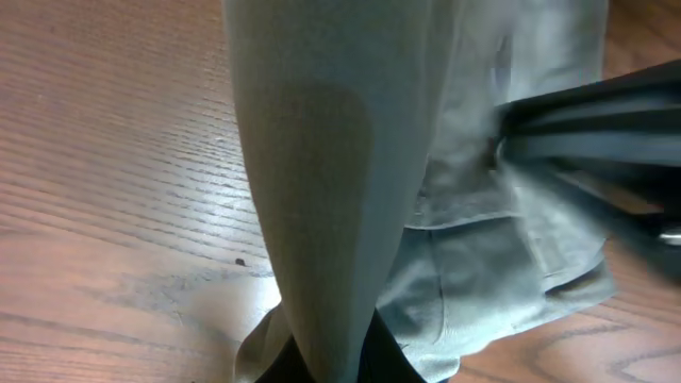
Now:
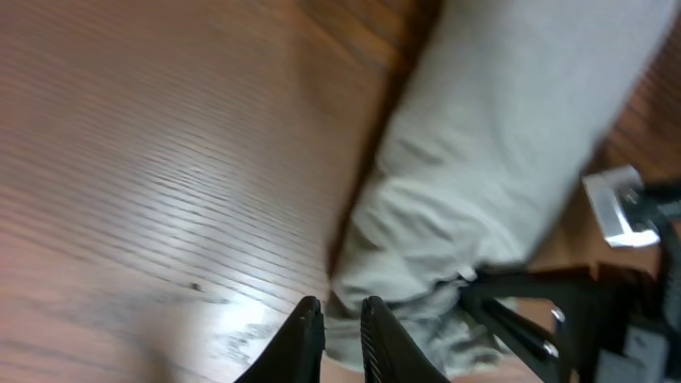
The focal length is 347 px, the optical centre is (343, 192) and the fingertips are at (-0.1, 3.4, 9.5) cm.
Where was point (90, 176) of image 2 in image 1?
[118, 159]
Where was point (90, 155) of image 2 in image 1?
[114, 138]
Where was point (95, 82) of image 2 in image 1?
[102, 59]
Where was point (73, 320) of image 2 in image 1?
[132, 305]
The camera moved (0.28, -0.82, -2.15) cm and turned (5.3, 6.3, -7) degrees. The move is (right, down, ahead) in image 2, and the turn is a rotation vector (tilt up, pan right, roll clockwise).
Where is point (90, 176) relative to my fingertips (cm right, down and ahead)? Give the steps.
In image 1: (118, 159)
Lens distortion: small
Without the rotation = (118, 159) rotated by (-5.3, -6.3, 7) degrees = (66, 158)
Parallax in x = 66 - 90 = -24 px
Pixels from centre = 66 - 343 = -277 px
Depth = (focal length · move right - pixels from centre · move ahead) / parallax = (347 · 0.28 - (-277) · (-2.15)) / (-24) = (97.16 - 595.55) / (-24) = -498.39 / (-24) = 20.8 cm
Right of the camera = (x - centre x) · depth / focal length = (90 - 343) · 20.8 / 347 = -15.2 cm
Down from the camera = (y - centre y) · depth / focal length = (176 - 192) · 20.8 / 347 = -1.0 cm
From the fingertips = (right, down, depth) - fingertips = (-15.2, -1.0, 20.8) - (-0.1, 3.4, 9.5) = (-15.1, -4.4, 11.3) cm
Between the fingers? no
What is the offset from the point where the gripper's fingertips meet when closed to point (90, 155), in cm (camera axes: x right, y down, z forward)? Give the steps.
In image 1: (114, 138)
Lens distortion: small
Without the rotation = (114, 138) rotated by (-5.3, -6.3, 7) degrees = (66, 136)
Parallax in x = 66 - 90 = -24 px
Pixels from centre = 66 - 343 = -277 px
Depth = (focal length · move right - pixels from centre · move ahead) / parallax = (347 · 0.28 - (-277) · (-2.15)) / (-24) = (97.16 - 595.55) / (-24) = -498.39 / (-24) = 20.8 cm
Right of the camera ≈ -15.4 cm
Down from the camera ≈ -2.2 cm
From the fingertips = (right, down, depth) - fingertips = (-15.4, -2.2, 20.8) - (-0.1, 3.4, 9.5) = (-15.3, -5.6, 11.3) cm
Between the fingers? no
